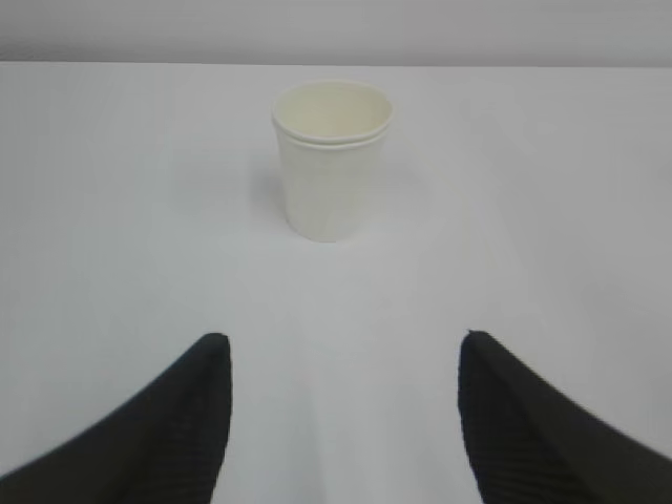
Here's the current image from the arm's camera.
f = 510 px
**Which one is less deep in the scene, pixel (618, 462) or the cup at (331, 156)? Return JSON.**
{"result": "pixel (618, 462)"}

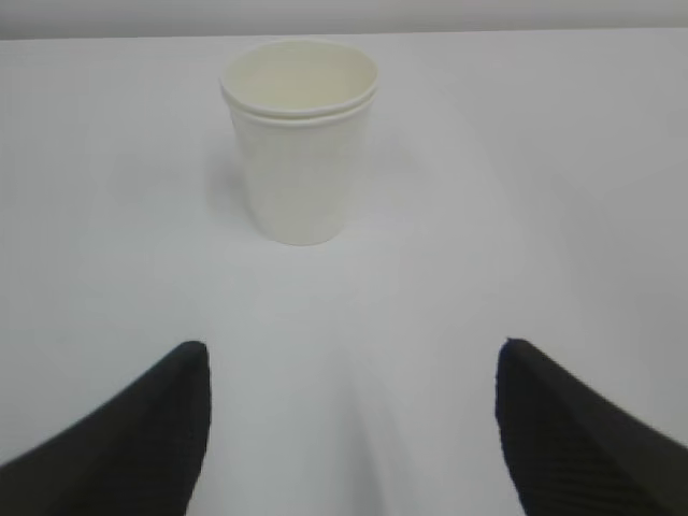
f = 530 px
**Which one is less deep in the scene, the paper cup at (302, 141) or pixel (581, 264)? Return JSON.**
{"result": "paper cup at (302, 141)"}

